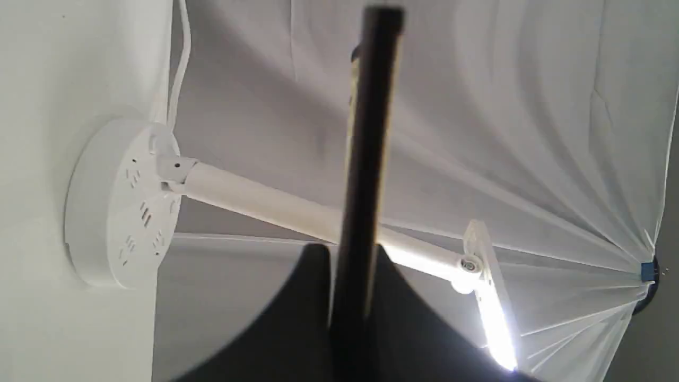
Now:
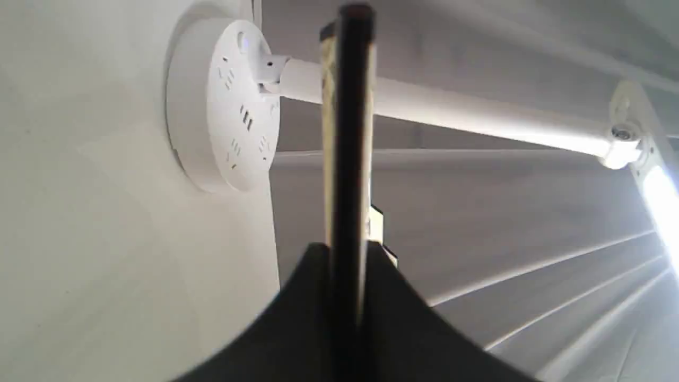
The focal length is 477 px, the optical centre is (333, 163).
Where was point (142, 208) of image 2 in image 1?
[23, 303]
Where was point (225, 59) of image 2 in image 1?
[134, 160]
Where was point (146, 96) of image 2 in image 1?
[49, 191]
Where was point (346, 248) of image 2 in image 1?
on the gripper
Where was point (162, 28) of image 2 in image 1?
[76, 128]
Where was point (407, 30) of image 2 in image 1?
[311, 130]
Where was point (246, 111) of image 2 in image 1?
[146, 208]
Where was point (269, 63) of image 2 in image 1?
[177, 165]
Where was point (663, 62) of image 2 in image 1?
[522, 188]
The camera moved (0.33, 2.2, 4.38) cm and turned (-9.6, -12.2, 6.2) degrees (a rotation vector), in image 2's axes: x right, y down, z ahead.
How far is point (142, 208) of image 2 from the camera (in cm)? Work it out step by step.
Same point in image 1: (23, 303)
Lens distortion: small
Corrected for the turn = (23, 303) rotated by (9.6, 12.2, -6.2) degrees = (170, 233)
Parallax in x = 170 − 142 = 28 px
Pixels from centre = 170 − 333 = -163 px
Depth = (focal length × move right − pixels from centre × move ahead) ÷ parallax = (477 × 0.33 − (-163) × 4.38) ÷ 28 = (157.41 − (-713.94)) ÷ 28 = 871.35 ÷ 28 = 31.1 cm
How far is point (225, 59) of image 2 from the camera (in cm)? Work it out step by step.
Same point in image 1: (134, 160)
Lens distortion: small
Corrected for the turn = (134, 160) rotated by (9.6, 12.2, -6.2) degrees = (240, 97)
Parallax in y = 97 − 59 = 38 px
Pixels from centre = 97 − 163 = -66 px
Depth = (focal length × move down − pixels from centre × move ahead) ÷ parallax = (477 × 2.2 − (-66) × 4.38) ÷ 38 = (1049.4 − (-289.08)) ÷ 38 = 1338.48 ÷ 38 = 35.2 cm
